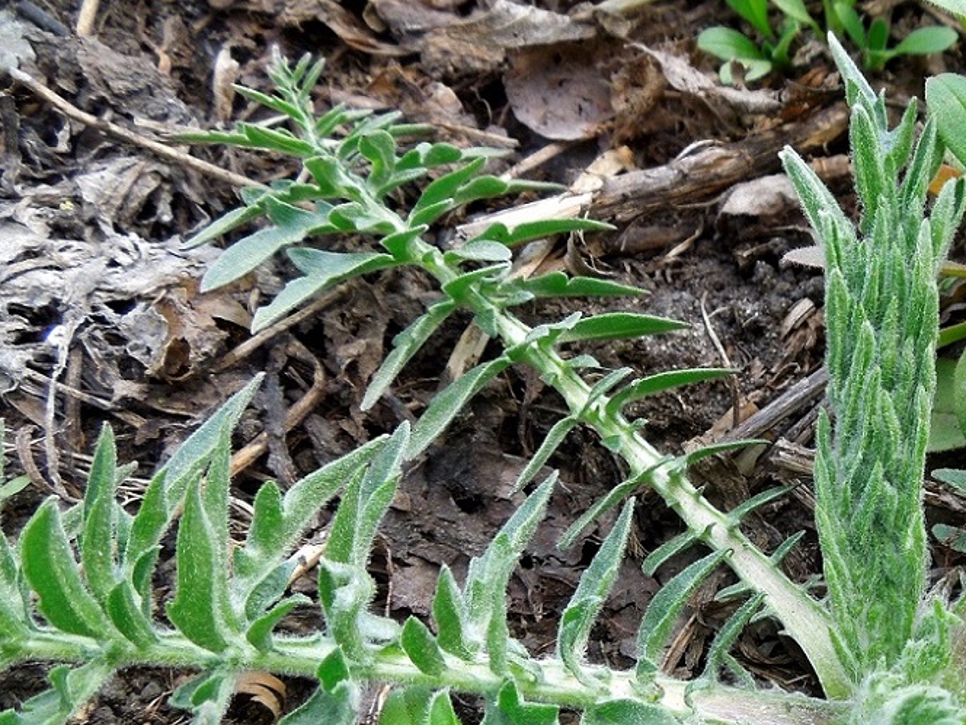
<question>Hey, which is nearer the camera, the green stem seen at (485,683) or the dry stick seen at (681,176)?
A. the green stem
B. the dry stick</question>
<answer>A. the green stem</answer>
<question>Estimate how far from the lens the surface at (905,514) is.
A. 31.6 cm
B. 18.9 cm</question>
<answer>B. 18.9 cm</answer>
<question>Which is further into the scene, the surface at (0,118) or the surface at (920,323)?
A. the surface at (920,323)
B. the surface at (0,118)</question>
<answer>B. the surface at (0,118)</answer>
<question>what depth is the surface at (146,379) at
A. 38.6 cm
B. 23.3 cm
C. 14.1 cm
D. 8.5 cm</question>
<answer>B. 23.3 cm</answer>
